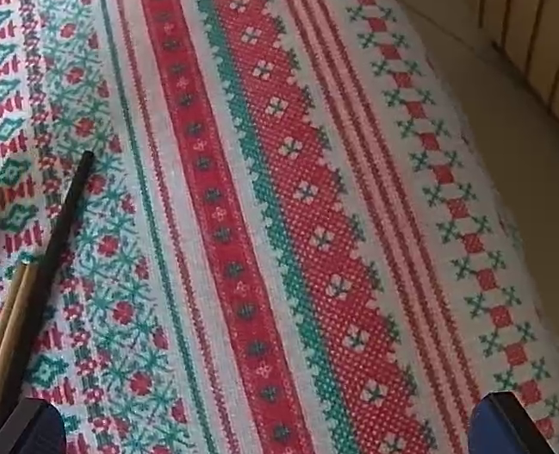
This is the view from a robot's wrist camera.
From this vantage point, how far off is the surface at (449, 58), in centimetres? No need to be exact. 52
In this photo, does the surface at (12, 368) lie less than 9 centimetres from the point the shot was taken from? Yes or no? No.
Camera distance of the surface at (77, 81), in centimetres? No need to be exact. 21
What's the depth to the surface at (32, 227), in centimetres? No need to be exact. 20
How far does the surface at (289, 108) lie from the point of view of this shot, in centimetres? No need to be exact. 19
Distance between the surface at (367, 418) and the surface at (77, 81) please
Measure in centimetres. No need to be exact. 15
